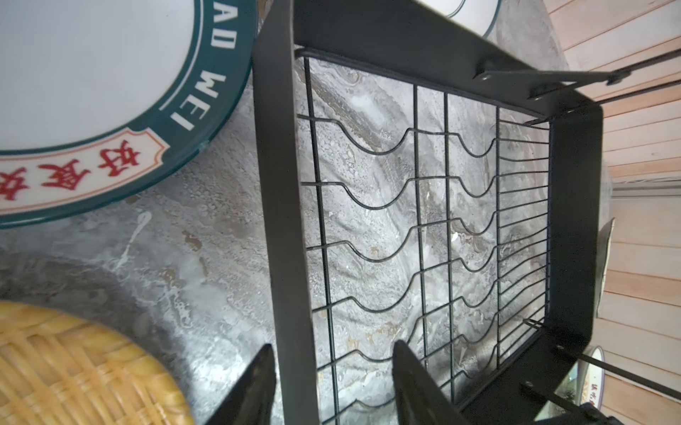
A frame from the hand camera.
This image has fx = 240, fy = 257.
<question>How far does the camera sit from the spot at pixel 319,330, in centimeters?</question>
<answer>17.5 centimeters, roughly.</answer>
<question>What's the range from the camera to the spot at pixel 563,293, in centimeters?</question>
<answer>Estimated at 33.4 centimeters.</answer>
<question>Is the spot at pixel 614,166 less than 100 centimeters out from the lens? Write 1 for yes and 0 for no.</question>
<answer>1</answer>
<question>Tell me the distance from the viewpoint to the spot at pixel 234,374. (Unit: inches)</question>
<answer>Roughly 5.7 inches from the viewpoint.</answer>
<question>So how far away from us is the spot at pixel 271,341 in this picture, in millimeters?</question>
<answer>Maybe 157 millimeters.</answer>
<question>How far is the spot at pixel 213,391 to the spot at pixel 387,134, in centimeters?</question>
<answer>Estimated: 20.6 centimeters.</answer>
